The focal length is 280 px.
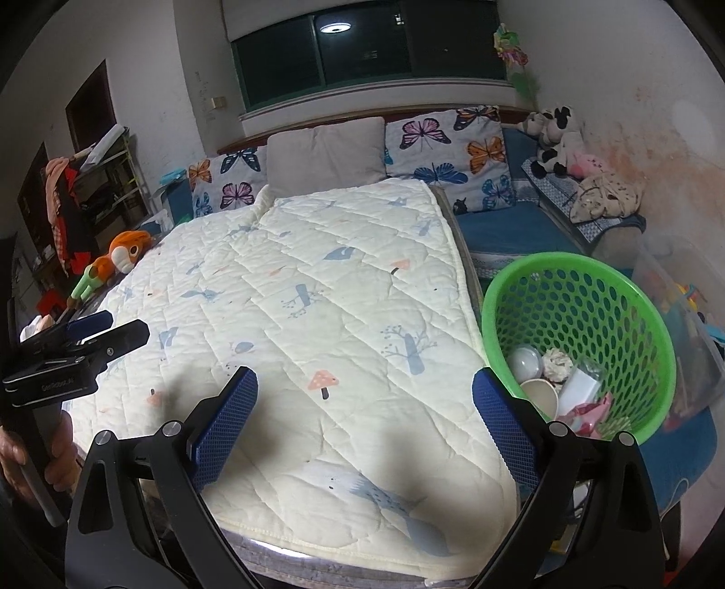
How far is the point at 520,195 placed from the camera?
3.765 feet

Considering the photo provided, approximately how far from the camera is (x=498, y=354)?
0.22 meters

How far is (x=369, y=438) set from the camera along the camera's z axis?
19.3 cm

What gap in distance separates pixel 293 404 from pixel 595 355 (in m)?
0.43

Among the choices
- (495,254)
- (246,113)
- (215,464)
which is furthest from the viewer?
(246,113)

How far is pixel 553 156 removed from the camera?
0.90 metres

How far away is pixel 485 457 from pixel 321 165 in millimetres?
1220

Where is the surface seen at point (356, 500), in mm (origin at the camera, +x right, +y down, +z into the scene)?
(-6, 146, 156)

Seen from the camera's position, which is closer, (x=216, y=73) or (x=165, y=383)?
(x=165, y=383)

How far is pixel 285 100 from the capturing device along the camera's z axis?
1.70m

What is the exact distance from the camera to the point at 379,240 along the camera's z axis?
1.361 feet

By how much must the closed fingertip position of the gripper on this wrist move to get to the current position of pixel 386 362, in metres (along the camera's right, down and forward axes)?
(0.019, 0.027, 0.118)

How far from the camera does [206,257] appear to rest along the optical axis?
0.48 m

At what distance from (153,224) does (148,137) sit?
0.65 m

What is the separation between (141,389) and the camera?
0.25 meters

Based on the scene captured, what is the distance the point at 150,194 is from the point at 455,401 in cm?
231.4

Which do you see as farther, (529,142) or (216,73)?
(216,73)

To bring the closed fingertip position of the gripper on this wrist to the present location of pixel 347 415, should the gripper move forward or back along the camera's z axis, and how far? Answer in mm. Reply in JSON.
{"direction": "forward", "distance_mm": 83}

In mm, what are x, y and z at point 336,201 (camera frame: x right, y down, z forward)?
(-59, -193, 576)

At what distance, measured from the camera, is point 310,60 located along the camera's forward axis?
1.52 m

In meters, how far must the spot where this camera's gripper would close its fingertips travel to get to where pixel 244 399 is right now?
0.06

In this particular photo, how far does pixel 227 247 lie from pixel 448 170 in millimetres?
945

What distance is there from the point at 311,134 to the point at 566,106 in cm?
117.7

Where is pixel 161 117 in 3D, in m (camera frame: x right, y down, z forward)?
(-1.327, -1.148, 1.191)

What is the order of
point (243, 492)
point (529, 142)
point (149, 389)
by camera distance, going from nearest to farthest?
point (243, 492) → point (149, 389) → point (529, 142)

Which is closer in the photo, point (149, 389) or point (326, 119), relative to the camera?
point (149, 389)

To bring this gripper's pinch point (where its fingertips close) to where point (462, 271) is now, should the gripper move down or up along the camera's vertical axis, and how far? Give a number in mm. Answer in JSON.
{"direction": "up", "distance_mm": 62}
